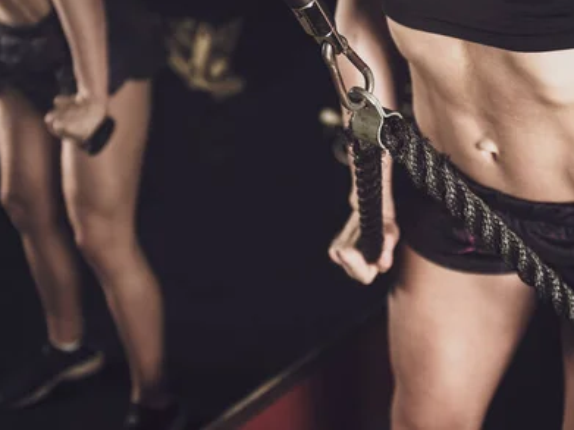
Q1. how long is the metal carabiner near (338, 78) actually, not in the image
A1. Probably 0.08 meters.

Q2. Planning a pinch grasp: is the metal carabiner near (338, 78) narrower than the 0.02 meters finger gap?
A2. no

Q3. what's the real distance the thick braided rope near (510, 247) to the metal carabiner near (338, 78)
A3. Approximately 0.26 meters.

